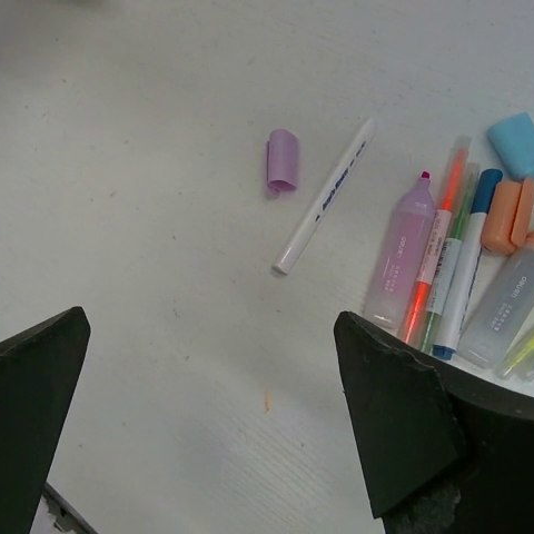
(1) the depth at the orange pen at column 436, row 250?
Solution: 27.0 cm
(2) Estimate the camera's range to the grey highlighter at column 523, row 292.
Solution: 25.0 cm
(3) How far apart, point to point, are the blue block at column 523, row 146 and the white pen at column 325, row 197?
Solution: 12.1 cm
(4) closer to camera: the purple block at column 283, row 161 or the orange highlighter cap at column 508, row 215?
Solution: The orange highlighter cap
(5) From this vantage point, how far off is the blue-capped pen at column 467, row 268?
Solution: 26.1 cm
